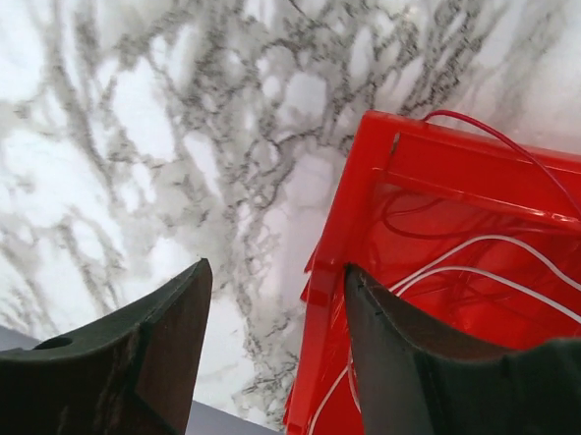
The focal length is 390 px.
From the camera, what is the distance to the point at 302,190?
0.701ft

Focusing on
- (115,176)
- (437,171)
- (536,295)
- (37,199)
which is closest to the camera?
(437,171)

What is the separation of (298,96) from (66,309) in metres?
0.301

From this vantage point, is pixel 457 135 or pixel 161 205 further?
pixel 161 205

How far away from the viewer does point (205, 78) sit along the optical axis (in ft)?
0.657

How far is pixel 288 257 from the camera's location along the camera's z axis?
0.239 metres

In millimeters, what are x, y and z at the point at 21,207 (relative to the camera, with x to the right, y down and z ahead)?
(-211, -8, 301)

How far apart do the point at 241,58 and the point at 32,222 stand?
0.229 metres

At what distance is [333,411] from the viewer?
0.223 metres

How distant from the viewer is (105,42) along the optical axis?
20.9 centimetres

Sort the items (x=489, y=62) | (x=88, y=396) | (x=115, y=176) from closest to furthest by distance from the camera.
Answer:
(x=88, y=396) → (x=489, y=62) → (x=115, y=176)

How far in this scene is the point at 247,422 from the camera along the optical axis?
0.354 meters

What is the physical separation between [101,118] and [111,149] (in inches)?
0.78

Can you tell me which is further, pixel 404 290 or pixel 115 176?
pixel 115 176

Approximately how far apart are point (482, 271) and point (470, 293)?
0.016 meters

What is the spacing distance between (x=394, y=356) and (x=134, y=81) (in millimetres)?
203

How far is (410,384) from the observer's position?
0.068 metres

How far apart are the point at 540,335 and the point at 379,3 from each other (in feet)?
0.601

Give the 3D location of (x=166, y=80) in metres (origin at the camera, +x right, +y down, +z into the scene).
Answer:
(-0.066, -0.074, 0.208)

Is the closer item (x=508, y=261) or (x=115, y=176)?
(x=508, y=261)

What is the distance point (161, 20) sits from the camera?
0.634ft

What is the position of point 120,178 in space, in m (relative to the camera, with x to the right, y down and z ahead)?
(-0.111, -0.026, 0.253)

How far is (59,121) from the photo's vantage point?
24.6 cm
